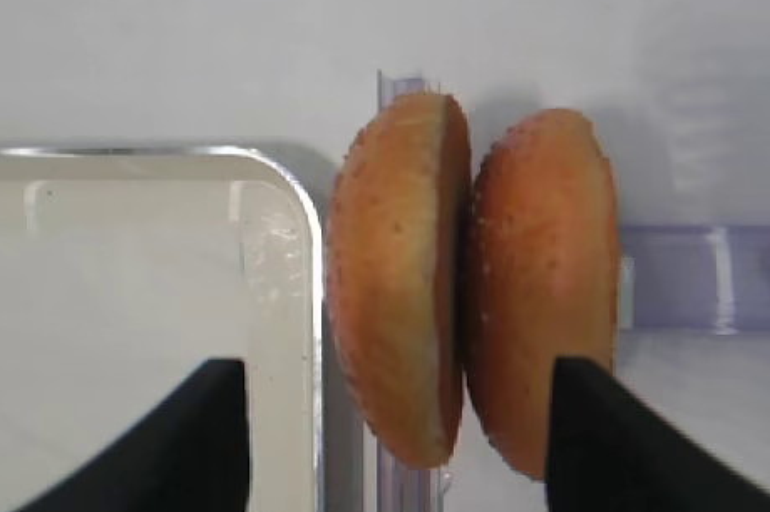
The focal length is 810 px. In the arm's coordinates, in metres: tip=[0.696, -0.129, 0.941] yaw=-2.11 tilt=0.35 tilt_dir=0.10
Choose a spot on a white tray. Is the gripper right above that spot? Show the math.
White tray: at (44, 290)
Going straight down, the gripper lands at: (442, 346)
Offset right in the picture ≈ -0.162 m
Offset up in the picture ≈ -0.010 m, after correcting for the viewing angle (in raw pixels, the point is above the landing spot)
Picture right, in the arm's axes = (cos(yaw), sin(yaw)) = (cos(-2.11), sin(-2.11)) = (-0.513, -0.858)
Picture up, in the arm's axes = (-sin(yaw), cos(yaw)) = (0.858, -0.513)
Move = offset right × picture right + offset up × picture up = -0.162 × (-0.513, -0.858) + (-0.010) × (0.858, -0.513) = (0.075, 0.144) m
Target = tip + move = (0.696, -0.129) + (0.075, 0.144) = (0.771, 0.015) m
Distance to move = √(0.075² + 0.144²) = 0.162 m
Lined up (within 0.02 m)? 0.162 ≥ 0.02, so no
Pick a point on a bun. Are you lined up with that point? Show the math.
Bun: at (397, 215)
Going straight down, the gripper lands at: (442, 346)
Offset right in the picture ≈ -0.010 m
Offset up in the picture ≈ 0.027 m
Picture right, in the arm's axes = (cos(yaw), sin(yaw)) = (cos(-2.11), sin(-2.11)) = (-0.513, -0.858)
Picture up, in the arm's axes = (-sin(yaw), cos(yaw)) = (0.858, -0.513)
Move = offset right × picture right + offset up × picture up = -0.010 × (-0.513, -0.858) + 0.027 × (0.858, -0.513) = (0.028, -0.005) m
Target = tip + move = (0.696, -0.129) + (0.028, -0.005) = (0.724, -0.134) m
Distance to move = √(0.028² + (-0.005)²) = 0.028 m
Lined up (within 0.02 m)? 0.028 ≥ 0.02, so no
